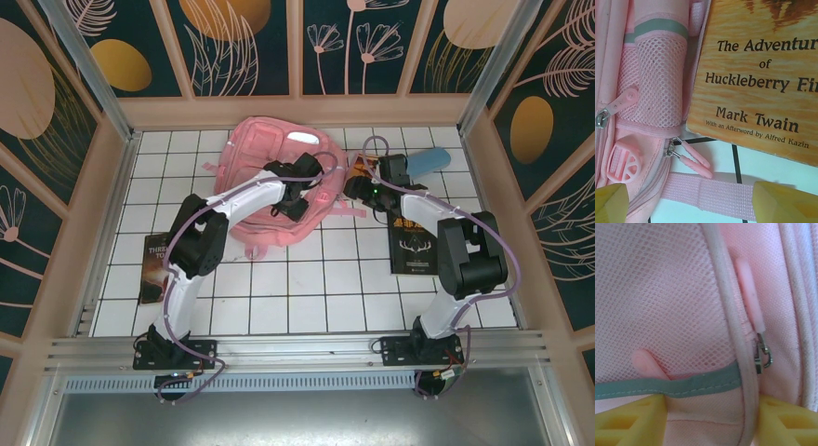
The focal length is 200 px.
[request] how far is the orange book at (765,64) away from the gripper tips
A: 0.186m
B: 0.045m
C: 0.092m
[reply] C: 0.092m
